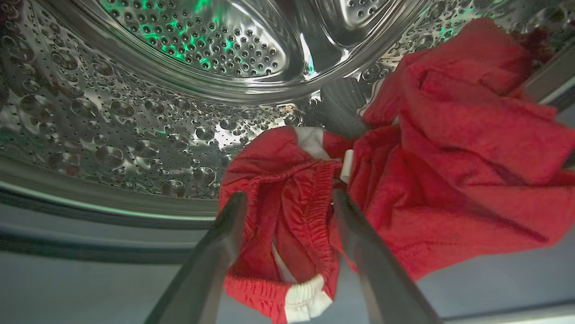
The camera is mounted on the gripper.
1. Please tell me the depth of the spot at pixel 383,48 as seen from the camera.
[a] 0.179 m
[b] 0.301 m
[b] 0.301 m
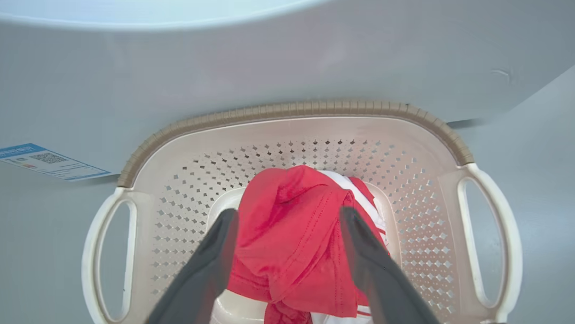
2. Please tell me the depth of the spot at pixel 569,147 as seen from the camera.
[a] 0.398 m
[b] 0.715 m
[a] 0.398 m
